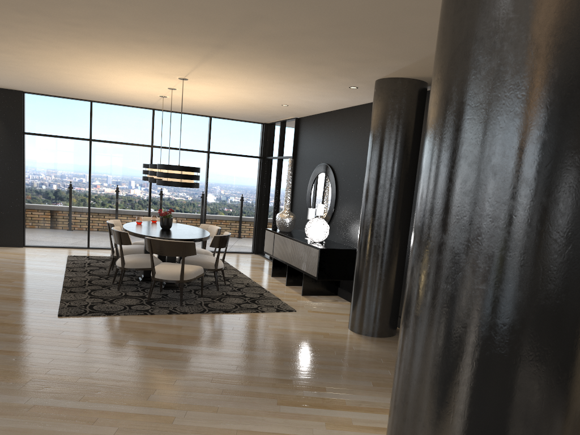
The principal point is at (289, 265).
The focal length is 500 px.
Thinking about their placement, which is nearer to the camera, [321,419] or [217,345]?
[321,419]

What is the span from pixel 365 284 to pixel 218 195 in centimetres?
559

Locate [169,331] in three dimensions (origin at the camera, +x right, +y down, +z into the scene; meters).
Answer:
(-1.22, 0.67, 5.08)

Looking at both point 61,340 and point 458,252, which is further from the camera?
point 61,340

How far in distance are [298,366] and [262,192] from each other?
656 cm

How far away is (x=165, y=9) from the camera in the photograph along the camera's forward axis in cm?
358

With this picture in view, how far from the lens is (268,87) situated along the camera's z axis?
6256 mm

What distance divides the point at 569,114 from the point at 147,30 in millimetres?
3808

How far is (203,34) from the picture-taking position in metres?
4.14

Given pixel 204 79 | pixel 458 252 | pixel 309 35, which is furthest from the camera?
pixel 204 79

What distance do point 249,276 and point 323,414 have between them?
16.0 feet

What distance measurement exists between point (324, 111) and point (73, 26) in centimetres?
443

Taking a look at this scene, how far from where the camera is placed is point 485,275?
4.39 feet

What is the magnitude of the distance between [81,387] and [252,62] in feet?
11.1

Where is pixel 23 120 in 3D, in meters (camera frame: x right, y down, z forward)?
(-4.67, -2.53, 8.76)

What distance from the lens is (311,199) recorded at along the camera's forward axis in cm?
835

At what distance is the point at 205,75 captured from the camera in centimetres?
585

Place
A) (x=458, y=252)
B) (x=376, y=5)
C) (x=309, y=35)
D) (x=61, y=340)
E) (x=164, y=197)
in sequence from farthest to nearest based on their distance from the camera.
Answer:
(x=164, y=197), (x=61, y=340), (x=309, y=35), (x=376, y=5), (x=458, y=252)

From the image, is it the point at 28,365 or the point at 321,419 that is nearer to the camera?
the point at 321,419

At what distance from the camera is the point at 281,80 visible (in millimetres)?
5728

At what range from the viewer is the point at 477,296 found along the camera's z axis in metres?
1.35

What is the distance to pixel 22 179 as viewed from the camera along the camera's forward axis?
887 cm

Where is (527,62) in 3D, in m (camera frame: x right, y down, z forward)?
(0.59, -0.51, 1.24)
